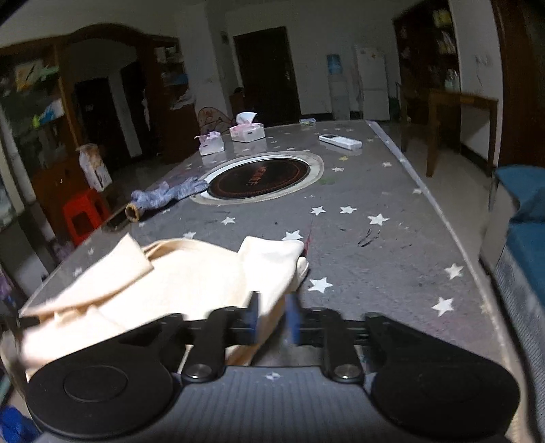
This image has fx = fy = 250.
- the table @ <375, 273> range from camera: 25.7 centimeters
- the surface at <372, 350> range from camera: 6.9 centimeters
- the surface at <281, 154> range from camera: 67.4 centimeters
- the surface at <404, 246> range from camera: 28.0 centimeters
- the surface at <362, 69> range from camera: 343.3 centimeters
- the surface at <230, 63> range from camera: 391.6 centimeters
